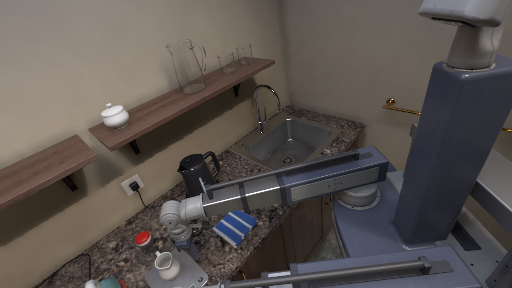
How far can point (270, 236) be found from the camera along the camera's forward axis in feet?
3.810

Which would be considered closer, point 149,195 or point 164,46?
point 164,46

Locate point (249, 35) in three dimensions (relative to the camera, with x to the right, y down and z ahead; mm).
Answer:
(-38, -642, 1441)

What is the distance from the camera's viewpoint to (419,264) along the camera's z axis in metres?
0.444

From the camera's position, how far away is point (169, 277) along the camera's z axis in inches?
34.50

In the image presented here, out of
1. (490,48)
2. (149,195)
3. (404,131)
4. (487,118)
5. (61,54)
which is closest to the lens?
(490,48)

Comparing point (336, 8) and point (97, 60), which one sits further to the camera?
point (336, 8)

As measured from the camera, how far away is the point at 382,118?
4.902 ft

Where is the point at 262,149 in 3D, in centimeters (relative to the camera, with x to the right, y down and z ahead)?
(4.4, 3.7, 165.7)

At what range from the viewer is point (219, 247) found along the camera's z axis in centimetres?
101.1

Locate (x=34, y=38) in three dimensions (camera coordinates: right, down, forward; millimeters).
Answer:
(-719, -342, 790)

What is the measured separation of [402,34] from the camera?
1197mm

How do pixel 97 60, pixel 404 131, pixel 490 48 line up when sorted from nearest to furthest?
1. pixel 490 48
2. pixel 97 60
3. pixel 404 131

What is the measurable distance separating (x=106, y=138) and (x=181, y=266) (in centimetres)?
56.2

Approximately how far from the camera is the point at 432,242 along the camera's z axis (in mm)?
643

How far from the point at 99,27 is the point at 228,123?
2.646 ft

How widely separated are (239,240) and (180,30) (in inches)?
38.53

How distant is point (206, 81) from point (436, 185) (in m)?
1.009

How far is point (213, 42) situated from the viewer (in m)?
1.278

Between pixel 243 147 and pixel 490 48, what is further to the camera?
pixel 243 147

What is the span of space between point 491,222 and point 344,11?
1444 millimetres

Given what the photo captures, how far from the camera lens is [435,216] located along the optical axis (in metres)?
0.581

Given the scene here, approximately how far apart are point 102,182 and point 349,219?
1.025 m
